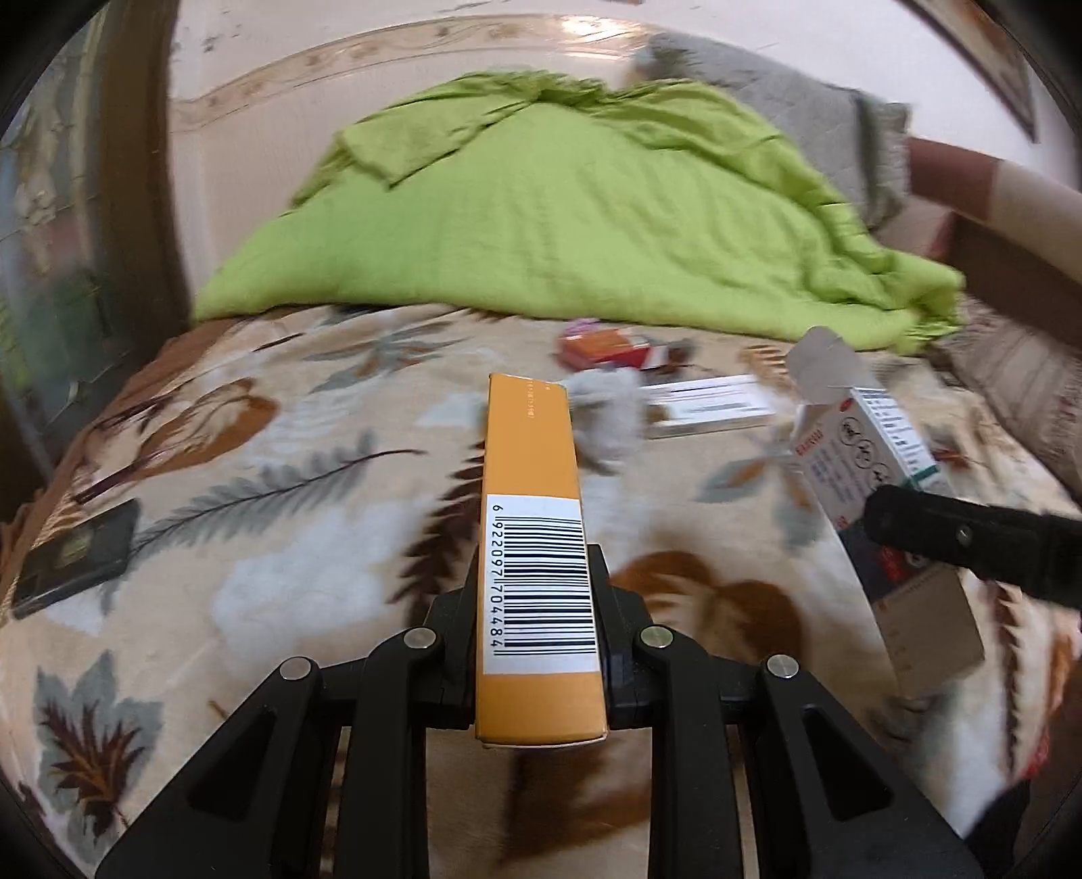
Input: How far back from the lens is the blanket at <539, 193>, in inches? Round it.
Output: Depth: 19 in.
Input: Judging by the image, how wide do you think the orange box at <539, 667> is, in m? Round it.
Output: Probably around 0.02 m.
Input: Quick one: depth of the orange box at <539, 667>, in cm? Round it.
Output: I'd say 7 cm.
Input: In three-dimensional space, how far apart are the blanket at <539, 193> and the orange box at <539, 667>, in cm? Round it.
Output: They're about 55 cm apart.
